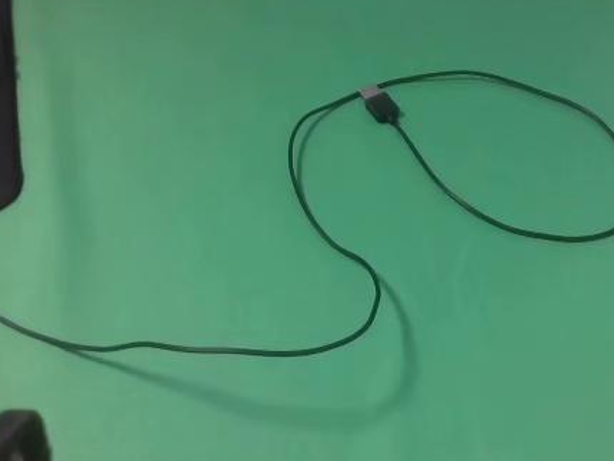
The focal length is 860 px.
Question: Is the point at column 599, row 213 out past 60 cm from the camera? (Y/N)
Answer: N.

